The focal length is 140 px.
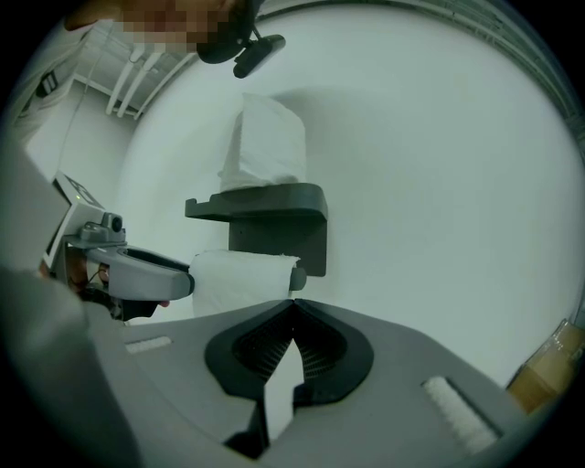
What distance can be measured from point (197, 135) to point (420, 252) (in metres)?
0.538

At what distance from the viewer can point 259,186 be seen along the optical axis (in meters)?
0.108

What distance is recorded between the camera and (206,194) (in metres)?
0.254

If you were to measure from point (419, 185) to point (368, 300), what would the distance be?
6.89 inches

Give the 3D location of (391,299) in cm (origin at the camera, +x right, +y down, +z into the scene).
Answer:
(13.3, 9.2, 15.4)

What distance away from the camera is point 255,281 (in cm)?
11.4

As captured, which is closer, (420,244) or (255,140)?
(255,140)

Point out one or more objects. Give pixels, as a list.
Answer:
- thin paper strip (276, 398)

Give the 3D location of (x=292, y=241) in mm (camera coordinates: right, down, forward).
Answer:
(-3, 15, 196)

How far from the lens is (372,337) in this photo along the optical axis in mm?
51

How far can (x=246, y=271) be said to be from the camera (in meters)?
0.120

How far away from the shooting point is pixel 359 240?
0.171 meters

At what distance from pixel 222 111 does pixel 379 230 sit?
0.442 m

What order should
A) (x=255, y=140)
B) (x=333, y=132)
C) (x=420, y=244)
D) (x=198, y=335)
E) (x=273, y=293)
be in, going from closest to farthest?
(x=198, y=335)
(x=255, y=140)
(x=273, y=293)
(x=420, y=244)
(x=333, y=132)

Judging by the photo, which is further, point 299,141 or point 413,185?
point 413,185

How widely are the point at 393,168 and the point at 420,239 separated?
0.105m

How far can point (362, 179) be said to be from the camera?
0.565 feet

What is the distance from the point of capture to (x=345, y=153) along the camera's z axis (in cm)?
18.0
